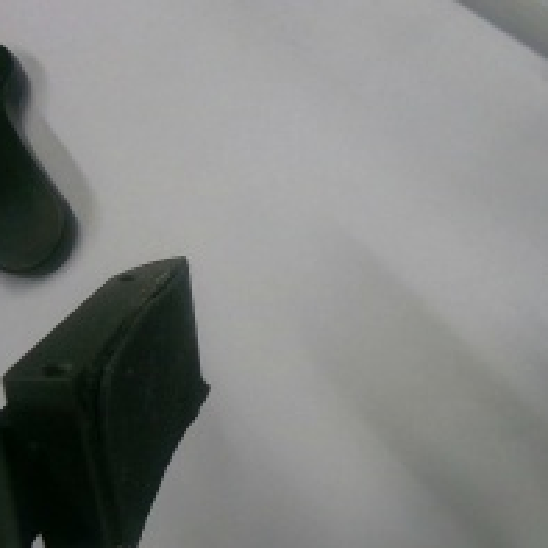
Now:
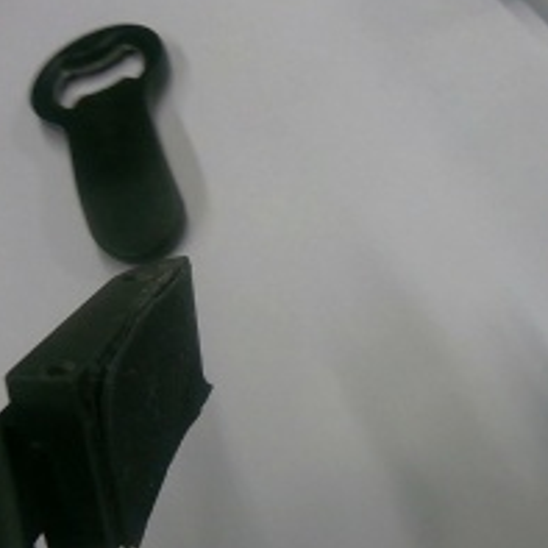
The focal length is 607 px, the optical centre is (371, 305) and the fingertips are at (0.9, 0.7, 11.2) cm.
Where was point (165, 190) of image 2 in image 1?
[48, 200]
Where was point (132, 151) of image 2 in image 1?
[4, 168]
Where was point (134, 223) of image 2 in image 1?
[21, 235]
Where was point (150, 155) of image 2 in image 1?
[25, 169]
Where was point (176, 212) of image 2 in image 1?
[64, 219]
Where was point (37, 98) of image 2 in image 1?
out of view
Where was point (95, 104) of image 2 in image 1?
out of view
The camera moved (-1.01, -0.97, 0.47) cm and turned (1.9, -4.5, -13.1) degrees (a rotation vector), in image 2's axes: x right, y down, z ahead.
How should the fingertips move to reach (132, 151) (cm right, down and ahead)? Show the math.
Same point in image 1: (4, 168)
Lens distortion: small
With the camera's turn undone = (4, 168) rotated by (-1.9, 4.5, 13.1) degrees = (104, 124)
Disparity in x = 104 - 132 = -28 px
Pixels from centre = 104 - 371 = -267 px
Depth = (focal length * move right - pixels from centre * move ahead) / disparity = (607 * (-1.01) - (-267) * 0.47) / (-28) = (-613.07 - (-125.49)) / (-28) = -487.58 / (-28) = 17.4 cm
Right of the camera = (x - centre x) * depth / focal length = (132 - 371) * 17.4 / 607 = -6.9 cm
Down from the camera = (y - centre y) * depth / focal length = (151 - 305) * 17.4 / 607 = -4.4 cm
From the fingertips = (right, down, depth) - fingertips = (-6.9, -4.4, 17.4) - (0.9, 0.7, 11.2) = (-7.8, -5.1, 6.2) cm
Between the fingers? no
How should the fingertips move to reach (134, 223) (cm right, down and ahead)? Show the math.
Same point in image 1: (21, 235)
Lens distortion: small
With the camera's turn undone = (21, 235) rotated by (-1.9, 4.5, 13.1) degrees = (104, 189)
Disparity in y = 189 - 223 = -34 px
Pixels from centre = 189 - 305 = -116 px
Depth = (focal length * move down - pixels from centre * move ahead) / disparity = (607 * (-0.97) - (-116) * 0.47) / (-34) = (-588.79 - (-54.52)) / (-34) = -534.27 / (-34) = 15.7 cm
Right of the camera = (x - centre x) * depth / focal length = (134 - 371) * 15.7 / 607 = -6.1 cm
Down from the camera = (y - centre y) * depth / focal length = (223 - 305) * 15.7 / 607 = -2.1 cm
From the fingertips = (right, down, depth) - fingertips = (-6.1, -2.1, 15.7) - (0.9, 0.7, 11.2) = (-7.0, -2.8, 4.5) cm
Between the fingers? no
